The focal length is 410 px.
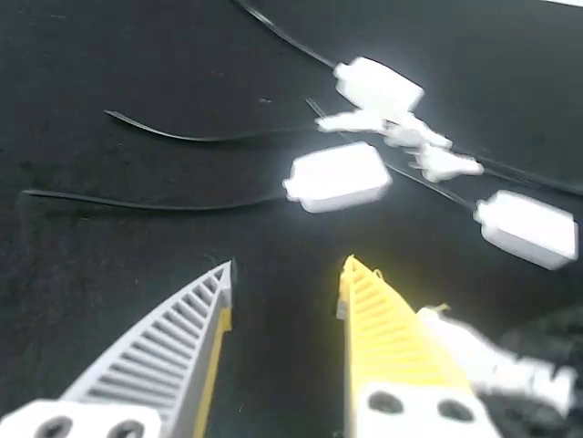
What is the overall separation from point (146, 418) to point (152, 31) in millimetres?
269

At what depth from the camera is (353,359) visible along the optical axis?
3.11 inches

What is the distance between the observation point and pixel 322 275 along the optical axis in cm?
21.6

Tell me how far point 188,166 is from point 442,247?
152mm

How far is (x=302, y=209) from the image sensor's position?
0.764ft

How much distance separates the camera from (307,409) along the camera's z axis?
18.2 centimetres

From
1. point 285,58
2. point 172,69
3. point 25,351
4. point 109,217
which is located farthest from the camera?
point 285,58

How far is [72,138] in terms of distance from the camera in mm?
225

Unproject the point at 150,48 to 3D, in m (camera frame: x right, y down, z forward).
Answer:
(-0.085, -0.106, 0.270)

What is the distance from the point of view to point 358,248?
0.23 metres

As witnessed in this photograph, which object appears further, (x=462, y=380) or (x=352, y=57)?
(x=352, y=57)

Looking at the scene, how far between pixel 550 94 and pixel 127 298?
0.35m

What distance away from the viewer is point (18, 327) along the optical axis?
0.17 metres

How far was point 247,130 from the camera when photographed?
0.25 metres

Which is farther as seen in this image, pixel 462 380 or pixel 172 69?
pixel 172 69

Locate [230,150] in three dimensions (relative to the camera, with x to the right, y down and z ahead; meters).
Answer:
(-0.029, -0.037, 0.243)

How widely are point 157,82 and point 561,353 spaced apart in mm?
243

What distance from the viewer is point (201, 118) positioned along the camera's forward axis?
250mm

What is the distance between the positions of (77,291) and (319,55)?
0.22 meters

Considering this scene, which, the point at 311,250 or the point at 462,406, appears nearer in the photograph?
the point at 462,406

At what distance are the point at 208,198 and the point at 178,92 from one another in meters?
0.08

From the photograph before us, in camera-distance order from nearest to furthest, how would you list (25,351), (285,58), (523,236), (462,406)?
(462,406)
(25,351)
(523,236)
(285,58)

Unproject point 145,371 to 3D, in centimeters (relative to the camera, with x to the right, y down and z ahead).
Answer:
(-2.6, 3.1, 8.1)
